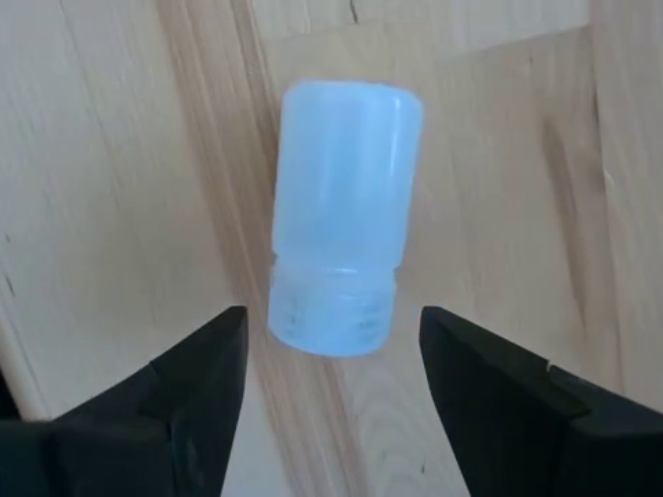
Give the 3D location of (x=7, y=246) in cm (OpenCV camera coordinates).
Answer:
(-9.0, -0.1, 11.8)

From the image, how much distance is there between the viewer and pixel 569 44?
0.443 ft

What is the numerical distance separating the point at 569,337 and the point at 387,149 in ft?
0.322

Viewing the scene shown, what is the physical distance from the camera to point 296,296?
106 mm

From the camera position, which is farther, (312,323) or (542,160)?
(542,160)

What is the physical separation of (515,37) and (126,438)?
0.459 ft

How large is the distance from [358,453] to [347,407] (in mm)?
17

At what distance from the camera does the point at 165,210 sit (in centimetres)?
12.4

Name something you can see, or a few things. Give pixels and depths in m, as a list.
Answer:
- white bottle [336,214]: 0.103 m

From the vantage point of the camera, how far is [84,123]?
116 mm

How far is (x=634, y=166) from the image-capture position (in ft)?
0.481

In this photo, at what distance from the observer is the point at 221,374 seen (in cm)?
7.6

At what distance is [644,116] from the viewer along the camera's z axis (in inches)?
5.67

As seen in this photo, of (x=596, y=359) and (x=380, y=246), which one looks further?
(x=596, y=359)

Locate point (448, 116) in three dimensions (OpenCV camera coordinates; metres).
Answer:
(0.034, -0.038, 0.133)

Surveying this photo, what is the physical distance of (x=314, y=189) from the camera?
0.103 meters

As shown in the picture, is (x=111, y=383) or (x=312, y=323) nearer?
(x=312, y=323)

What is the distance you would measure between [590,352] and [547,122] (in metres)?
0.079
